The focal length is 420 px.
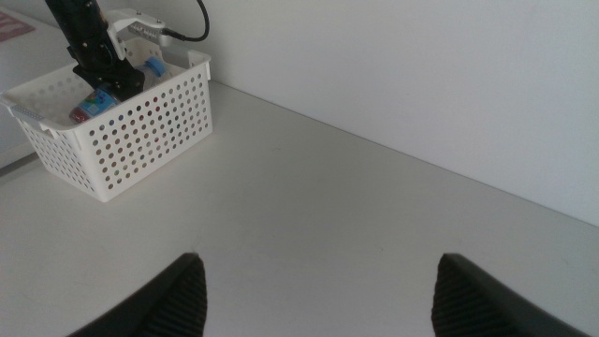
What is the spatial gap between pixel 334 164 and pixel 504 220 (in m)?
0.26

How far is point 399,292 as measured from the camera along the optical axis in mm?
501

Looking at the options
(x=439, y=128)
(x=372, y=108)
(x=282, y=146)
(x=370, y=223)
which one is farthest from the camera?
(x=282, y=146)

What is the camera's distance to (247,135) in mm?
783

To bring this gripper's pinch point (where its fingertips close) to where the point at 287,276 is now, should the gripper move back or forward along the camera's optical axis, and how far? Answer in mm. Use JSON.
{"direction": "forward", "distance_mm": 409}

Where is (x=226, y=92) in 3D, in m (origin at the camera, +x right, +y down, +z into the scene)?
(-0.159, -0.166, 0.923)

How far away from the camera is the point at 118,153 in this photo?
598 mm

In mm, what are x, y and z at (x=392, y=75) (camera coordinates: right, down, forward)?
(141, -141, 645)

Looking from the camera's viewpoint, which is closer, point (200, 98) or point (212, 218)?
point (212, 218)

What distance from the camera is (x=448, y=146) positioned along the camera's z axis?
652 mm

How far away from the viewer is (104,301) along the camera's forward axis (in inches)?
19.98

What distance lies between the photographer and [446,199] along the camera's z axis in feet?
2.04

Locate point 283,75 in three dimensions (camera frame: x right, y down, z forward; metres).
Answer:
(-0.031, -0.174, 0.792)

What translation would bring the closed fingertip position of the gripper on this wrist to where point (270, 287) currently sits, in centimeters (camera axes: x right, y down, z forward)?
(-4.3, 11.4, 39.8)

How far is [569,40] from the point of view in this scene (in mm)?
477

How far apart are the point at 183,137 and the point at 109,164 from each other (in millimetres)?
143

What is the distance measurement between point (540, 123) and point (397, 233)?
231 millimetres

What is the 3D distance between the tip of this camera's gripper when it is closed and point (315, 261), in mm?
435

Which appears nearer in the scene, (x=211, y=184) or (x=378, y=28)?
(x=378, y=28)

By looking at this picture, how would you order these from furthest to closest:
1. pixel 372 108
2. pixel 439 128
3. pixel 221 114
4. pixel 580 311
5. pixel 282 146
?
pixel 221 114 → pixel 282 146 → pixel 372 108 → pixel 439 128 → pixel 580 311

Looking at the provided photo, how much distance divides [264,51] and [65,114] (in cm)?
35.3

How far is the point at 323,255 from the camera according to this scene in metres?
0.55

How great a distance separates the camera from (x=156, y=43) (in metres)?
0.69

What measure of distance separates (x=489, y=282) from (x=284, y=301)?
0.43 m

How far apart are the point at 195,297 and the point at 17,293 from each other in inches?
21.21

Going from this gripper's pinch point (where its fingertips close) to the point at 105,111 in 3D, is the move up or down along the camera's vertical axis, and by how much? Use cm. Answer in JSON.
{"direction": "up", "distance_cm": 10.4}

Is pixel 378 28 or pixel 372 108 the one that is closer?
pixel 378 28
